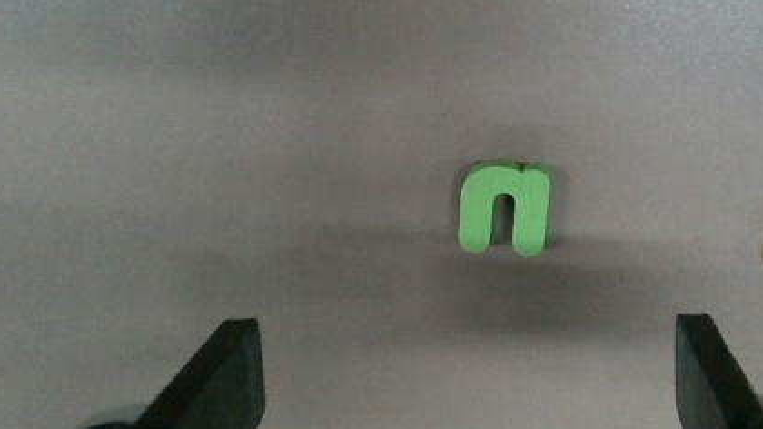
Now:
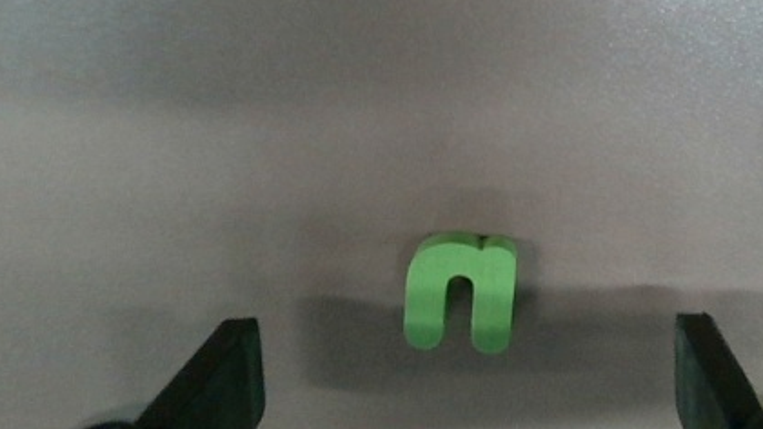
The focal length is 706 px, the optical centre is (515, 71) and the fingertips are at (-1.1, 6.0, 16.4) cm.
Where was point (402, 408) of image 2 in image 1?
[448, 308]
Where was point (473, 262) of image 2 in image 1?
[515, 182]
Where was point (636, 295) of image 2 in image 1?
[647, 213]
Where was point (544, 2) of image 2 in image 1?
out of view
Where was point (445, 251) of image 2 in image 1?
[492, 173]
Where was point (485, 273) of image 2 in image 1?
[525, 192]
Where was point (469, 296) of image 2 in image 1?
[511, 210]
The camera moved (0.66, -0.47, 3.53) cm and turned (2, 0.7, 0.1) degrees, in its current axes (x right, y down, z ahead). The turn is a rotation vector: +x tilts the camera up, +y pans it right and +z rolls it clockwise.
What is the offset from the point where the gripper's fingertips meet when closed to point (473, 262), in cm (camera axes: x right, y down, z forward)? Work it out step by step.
Match in image 1: (515, 182)
Lens distortion: small
With the camera's turn undone = (515, 182) rotated by (-2, -0.7, -0.1) degrees = (507, 207)
Parallax in y = 207 − 262 = -55 px
Pixels from centre = 207 − 71 = 136 px
Depth = (focal length × move down − pixels from centre × move ahead) / parallax = (706 × (-0.47) − 136 × 3.53) / (-55) = (-331.82 − 480.08) / (-55) = -811.9 / (-55) = 14.8 cm
Right of the camera = (x − centre x) × depth / focal length = (473 − 515) × 14.8 / 706 = -0.9 cm
Down from the camera = (y − centre y) × depth / focal length = (262 − 71) × 14.8 / 706 = 4.0 cm
From the fingertips = (right, down, depth) − fingertips = (-0.9, 4.0, 14.8) − (-1.1, 6.0, 16.4) = (0.2, -2.0, -1.6) cm
Between the fingers? no
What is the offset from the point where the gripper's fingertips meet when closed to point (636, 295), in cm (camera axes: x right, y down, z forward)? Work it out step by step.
Match in image 1: (647, 213)
Lens distortion: small
With the camera's turn undone = (647, 213) rotated by (-2, -0.7, -0.1) degrees = (639, 238)
Parallax in y = 238 − 295 = -57 px
Pixels from centre = 238 − 71 = 167 px
Depth = (focal length × move down − pixels from centre × move ahead) / parallax = (706 × (-0.47) − 167 × 3.53) / (-57) = (-331.82 − 589.51) / (-57) = -921.33 / (-57) = 16.2 cm
Right of the camera = (x − centre x) × depth / focal length = (636 − 515) × 16.2 / 706 = 2.8 cm
Down from the camera = (y − centre y) × depth / focal length = (295 − 71) × 16.2 / 706 = 5.1 cm
From the fingertips = (right, down, depth) − fingertips = (2.8, 5.1, 16.2) − (-1.1, 6.0, 16.4) = (3.9, -0.9, -0.2) cm
Between the fingers? maybe
